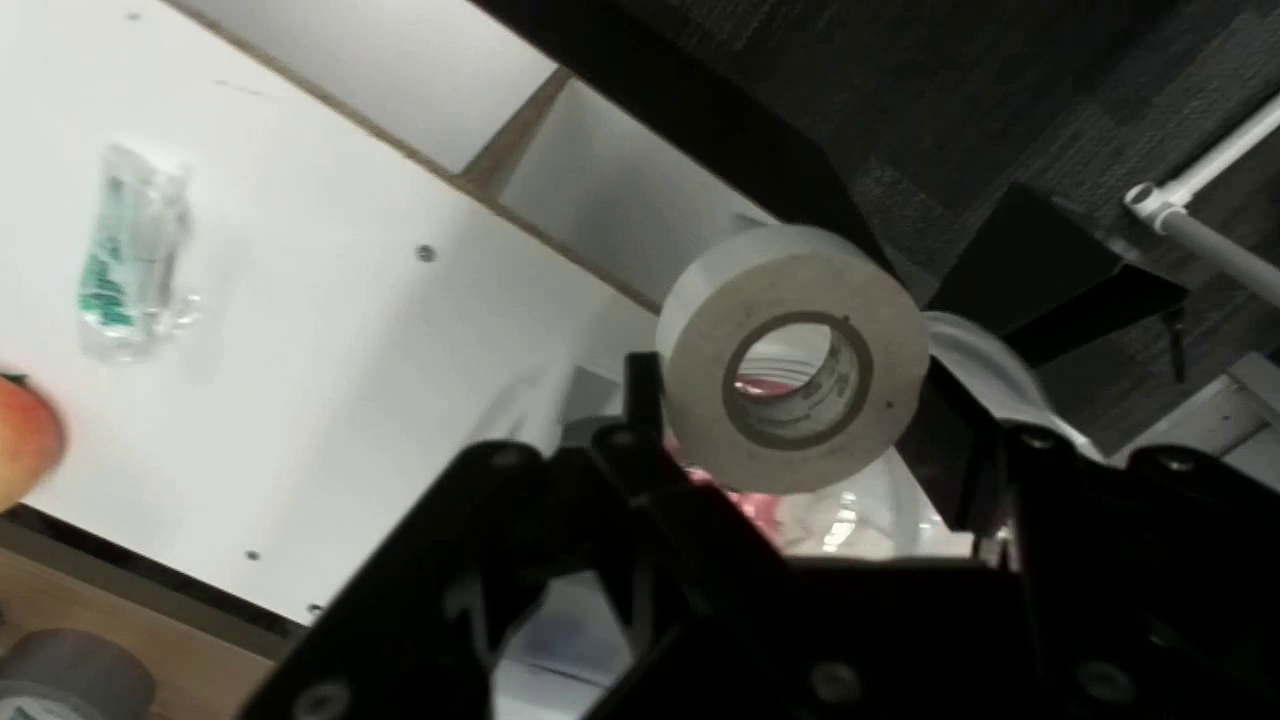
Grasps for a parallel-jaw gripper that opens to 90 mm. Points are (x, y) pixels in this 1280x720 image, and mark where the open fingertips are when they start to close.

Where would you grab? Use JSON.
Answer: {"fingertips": [[49, 272], [204, 299]]}

